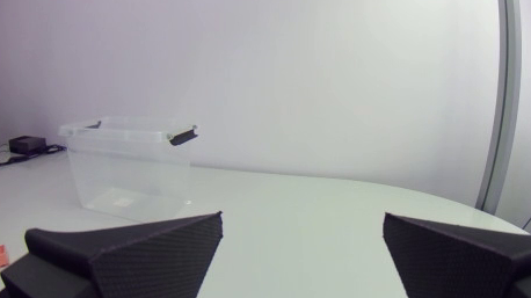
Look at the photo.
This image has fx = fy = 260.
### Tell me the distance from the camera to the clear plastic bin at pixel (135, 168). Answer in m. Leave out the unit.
0.387

